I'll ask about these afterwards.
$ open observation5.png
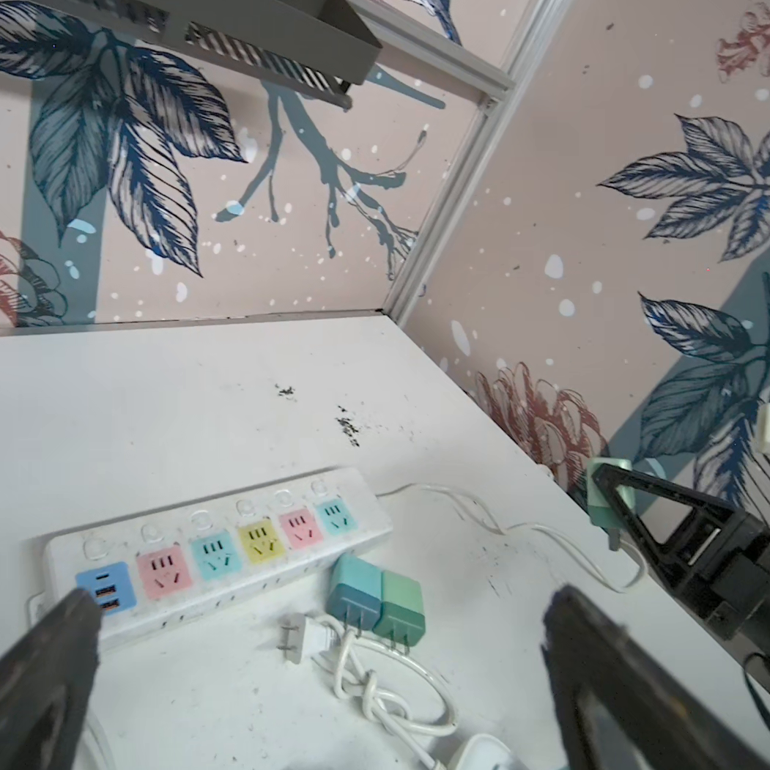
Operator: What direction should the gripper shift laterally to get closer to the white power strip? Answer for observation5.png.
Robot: Left.
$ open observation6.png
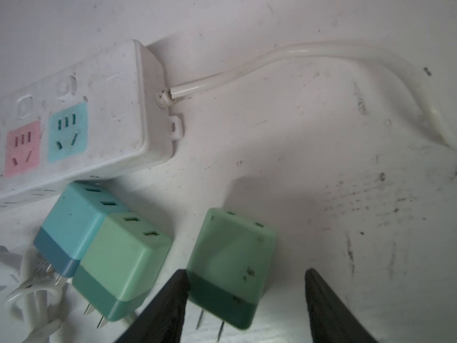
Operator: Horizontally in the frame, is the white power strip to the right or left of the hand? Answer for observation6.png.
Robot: Left.
